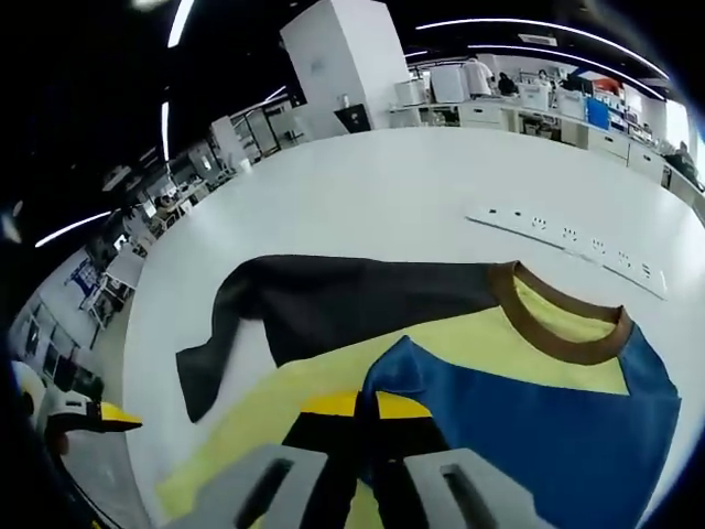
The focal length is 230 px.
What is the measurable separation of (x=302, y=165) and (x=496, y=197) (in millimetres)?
663

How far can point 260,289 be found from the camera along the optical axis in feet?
0.756

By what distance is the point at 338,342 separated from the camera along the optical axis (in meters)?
0.181

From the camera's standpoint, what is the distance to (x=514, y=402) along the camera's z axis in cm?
10.9

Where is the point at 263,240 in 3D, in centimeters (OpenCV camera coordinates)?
(-17.1, -7.2, 36.7)

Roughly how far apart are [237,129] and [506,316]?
6.600 metres

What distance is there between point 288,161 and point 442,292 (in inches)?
39.44

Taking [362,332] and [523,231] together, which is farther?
[523,231]

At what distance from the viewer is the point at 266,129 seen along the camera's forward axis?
15.387 feet

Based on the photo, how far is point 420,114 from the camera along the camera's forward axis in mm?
2220

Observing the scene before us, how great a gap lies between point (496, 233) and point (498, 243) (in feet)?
0.059

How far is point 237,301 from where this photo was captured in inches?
8.78

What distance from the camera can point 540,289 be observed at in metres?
0.158

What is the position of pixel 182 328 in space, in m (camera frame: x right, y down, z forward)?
(-0.274, 0.070, 0.267)

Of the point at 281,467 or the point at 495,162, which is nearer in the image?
the point at 281,467

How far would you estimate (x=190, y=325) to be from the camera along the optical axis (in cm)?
26.6

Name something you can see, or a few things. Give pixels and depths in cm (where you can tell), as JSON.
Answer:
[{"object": "dark sleeve", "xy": [331, 298], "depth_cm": 21.2}, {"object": "blue panel", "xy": [529, 424], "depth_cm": 9.5}, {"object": "brown collar", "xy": [562, 325]}, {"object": "white power strip", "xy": [573, 237]}]

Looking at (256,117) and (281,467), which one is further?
(256,117)
